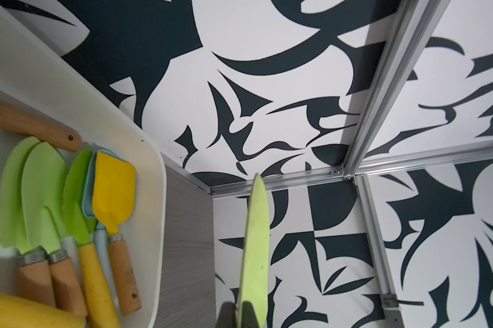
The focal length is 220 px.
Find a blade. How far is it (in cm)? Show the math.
Location: (44, 168)
Edge pixels: (44, 142), (44, 249)
Apparent size = 249 - 142 = 107 px
Real size ≈ 9.7 cm
Depth = focal length * real size / apparent size = 220 * 9.7 / 107 = 19.9 cm
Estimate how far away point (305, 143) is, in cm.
52.1
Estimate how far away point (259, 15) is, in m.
0.249
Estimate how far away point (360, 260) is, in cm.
60.1
